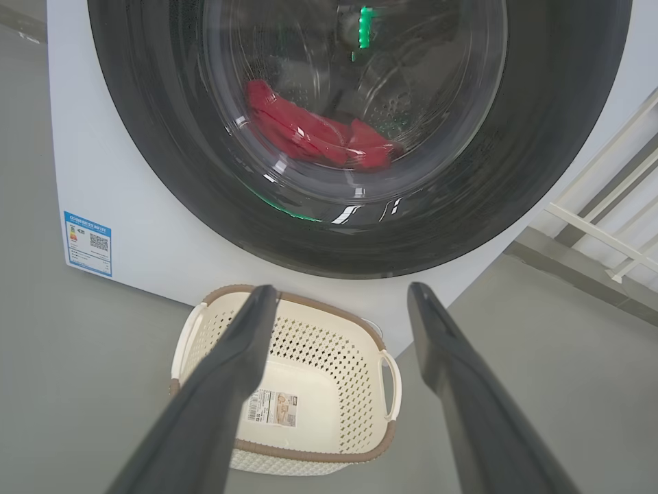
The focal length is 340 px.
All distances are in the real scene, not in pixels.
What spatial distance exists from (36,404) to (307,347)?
0.392 metres

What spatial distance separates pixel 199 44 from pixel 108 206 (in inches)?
10.65

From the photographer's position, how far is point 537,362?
0.945m

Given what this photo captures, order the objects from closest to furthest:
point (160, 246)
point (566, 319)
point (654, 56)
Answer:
point (654, 56)
point (160, 246)
point (566, 319)

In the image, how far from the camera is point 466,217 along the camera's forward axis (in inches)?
15.54

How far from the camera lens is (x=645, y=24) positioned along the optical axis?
11.95 inches

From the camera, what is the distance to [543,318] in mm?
1148

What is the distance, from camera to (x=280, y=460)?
0.377 m

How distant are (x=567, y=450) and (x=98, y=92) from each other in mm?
1120

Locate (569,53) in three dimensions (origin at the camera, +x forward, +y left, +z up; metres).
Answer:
(0.291, -0.216, 0.174)

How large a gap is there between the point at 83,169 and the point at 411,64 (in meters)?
0.448

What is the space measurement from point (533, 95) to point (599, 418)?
3.304 ft

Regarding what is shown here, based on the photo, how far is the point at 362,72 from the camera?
1.434 feet

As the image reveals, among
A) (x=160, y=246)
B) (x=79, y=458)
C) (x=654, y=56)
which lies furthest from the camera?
(x=160, y=246)

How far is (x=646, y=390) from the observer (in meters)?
1.059

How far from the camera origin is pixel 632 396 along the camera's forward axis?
3.297 ft

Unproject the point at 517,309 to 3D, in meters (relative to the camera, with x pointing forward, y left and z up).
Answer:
(1.118, -0.657, -0.219)

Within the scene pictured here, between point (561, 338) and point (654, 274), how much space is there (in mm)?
814

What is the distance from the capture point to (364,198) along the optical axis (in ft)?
1.486

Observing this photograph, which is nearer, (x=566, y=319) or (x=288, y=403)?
(x=288, y=403)

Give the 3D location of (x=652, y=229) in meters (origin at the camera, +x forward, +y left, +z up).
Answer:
(1.313, -1.358, 0.076)

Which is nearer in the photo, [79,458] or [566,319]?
[79,458]

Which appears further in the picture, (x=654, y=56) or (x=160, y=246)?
(x=160, y=246)
